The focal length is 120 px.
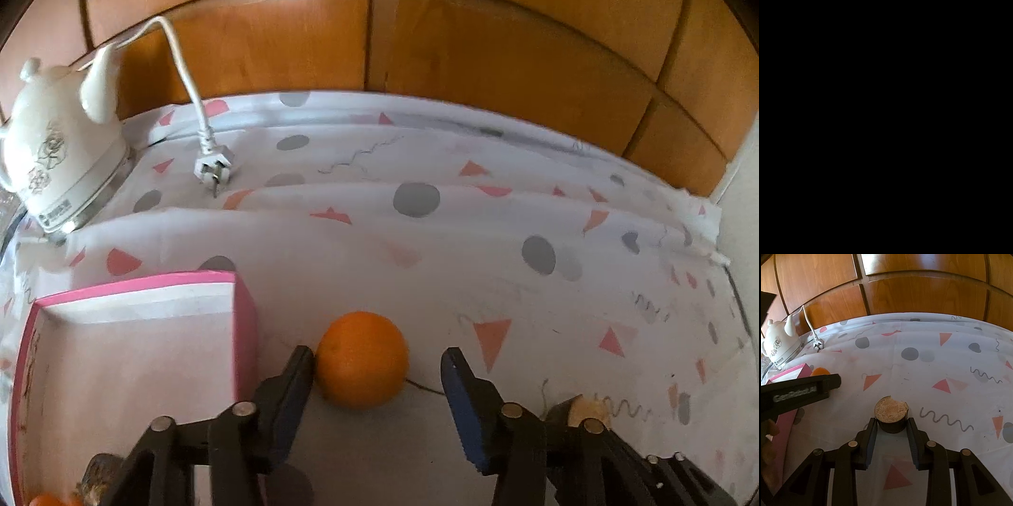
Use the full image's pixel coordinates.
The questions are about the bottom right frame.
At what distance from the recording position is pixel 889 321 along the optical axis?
1.056 ft

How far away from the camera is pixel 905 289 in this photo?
26.9cm

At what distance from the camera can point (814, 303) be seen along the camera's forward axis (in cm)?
31.6

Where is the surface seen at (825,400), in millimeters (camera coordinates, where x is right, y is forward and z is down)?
(-91, 159, 29)

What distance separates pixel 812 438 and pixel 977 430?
201 mm

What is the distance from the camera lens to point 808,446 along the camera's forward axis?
10.9 cm

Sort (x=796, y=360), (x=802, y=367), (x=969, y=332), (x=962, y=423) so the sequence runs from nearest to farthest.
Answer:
(x=962, y=423) → (x=802, y=367) → (x=969, y=332) → (x=796, y=360)

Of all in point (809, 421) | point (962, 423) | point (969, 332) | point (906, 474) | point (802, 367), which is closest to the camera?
point (906, 474)

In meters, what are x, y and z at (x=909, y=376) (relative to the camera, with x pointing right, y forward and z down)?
(0.033, 0.171, -0.005)

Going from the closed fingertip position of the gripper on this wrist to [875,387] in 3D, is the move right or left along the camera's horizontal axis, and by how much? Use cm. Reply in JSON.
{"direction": "left", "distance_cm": 2.2}

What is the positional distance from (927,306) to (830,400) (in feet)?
1.144

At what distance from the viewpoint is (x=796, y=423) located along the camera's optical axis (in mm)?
134

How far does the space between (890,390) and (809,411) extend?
12.6 centimetres

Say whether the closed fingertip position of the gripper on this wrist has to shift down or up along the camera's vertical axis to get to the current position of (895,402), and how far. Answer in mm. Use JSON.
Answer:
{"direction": "up", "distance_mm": 24}

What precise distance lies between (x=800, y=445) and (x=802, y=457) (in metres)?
0.016

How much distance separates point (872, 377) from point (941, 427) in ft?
0.391

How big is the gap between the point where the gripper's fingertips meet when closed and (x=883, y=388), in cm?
5.3

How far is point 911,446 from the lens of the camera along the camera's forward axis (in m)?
0.085

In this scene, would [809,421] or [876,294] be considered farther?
[876,294]

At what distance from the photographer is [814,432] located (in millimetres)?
123

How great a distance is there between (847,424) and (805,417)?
0.075 m

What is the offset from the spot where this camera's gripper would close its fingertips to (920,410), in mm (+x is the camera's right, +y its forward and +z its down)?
(33, 5, -11)

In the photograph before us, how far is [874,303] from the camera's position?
1.037 feet

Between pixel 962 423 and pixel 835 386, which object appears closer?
pixel 962 423

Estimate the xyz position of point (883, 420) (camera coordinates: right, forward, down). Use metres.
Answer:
(-0.003, 0.105, 0.037)

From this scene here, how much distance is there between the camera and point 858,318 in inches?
12.95

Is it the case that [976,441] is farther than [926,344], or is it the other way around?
[926,344]
